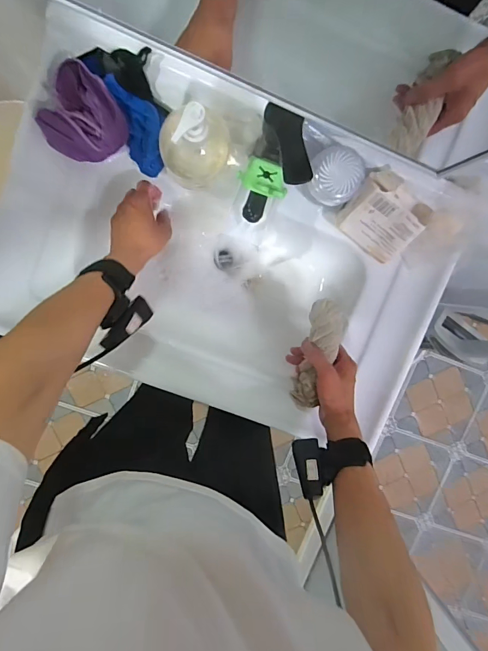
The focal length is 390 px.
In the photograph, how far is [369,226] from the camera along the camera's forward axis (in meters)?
0.53

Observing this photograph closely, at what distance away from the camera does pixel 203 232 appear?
62.3 cm

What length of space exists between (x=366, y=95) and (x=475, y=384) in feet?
4.03

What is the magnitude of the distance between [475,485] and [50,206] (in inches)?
67.04

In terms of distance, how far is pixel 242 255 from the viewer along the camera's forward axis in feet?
2.12

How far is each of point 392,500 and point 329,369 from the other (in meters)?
1.23

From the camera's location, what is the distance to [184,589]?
0.812 ft

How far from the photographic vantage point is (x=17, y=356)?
28.1 cm

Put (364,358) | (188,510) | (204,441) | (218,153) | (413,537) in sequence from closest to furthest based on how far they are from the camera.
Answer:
1. (188,510)
2. (218,153)
3. (364,358)
4. (204,441)
5. (413,537)

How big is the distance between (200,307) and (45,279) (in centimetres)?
23.8

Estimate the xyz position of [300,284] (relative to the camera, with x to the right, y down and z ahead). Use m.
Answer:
(0.091, -0.067, 0.648)

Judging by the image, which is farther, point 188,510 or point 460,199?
point 460,199

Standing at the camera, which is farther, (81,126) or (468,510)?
(468,510)

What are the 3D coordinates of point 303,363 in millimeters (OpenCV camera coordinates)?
(81, 53, 552)

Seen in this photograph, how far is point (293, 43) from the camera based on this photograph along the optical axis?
0.59 meters

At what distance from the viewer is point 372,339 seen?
58.8 cm

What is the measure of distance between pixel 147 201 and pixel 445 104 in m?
0.41

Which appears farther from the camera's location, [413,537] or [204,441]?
[413,537]

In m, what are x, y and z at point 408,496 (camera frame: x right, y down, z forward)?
(0.608, 0.639, 1.483)

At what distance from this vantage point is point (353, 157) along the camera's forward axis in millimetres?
490

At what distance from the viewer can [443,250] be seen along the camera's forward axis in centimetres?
56.9

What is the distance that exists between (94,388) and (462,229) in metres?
1.14

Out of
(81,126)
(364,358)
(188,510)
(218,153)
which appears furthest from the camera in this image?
(364,358)
